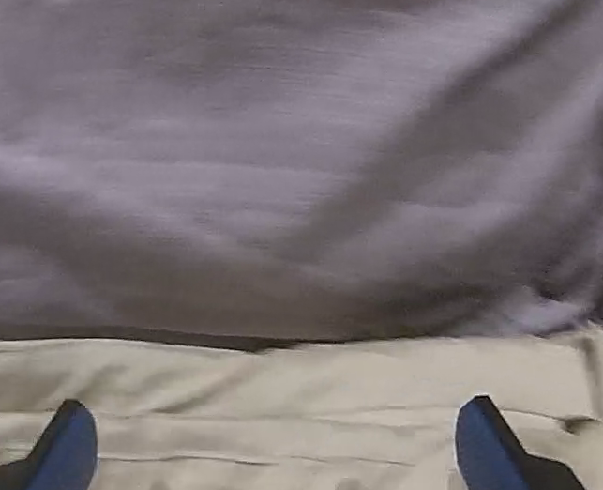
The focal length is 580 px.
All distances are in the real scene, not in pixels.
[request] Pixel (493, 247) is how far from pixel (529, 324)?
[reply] about 3.5 in
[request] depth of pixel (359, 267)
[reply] about 9.2 in
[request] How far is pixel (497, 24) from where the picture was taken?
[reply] about 7.5 in
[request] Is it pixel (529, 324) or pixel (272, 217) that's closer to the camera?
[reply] pixel (272, 217)
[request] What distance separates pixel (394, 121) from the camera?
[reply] about 7.8 in
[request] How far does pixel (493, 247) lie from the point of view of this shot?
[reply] about 9.8 in
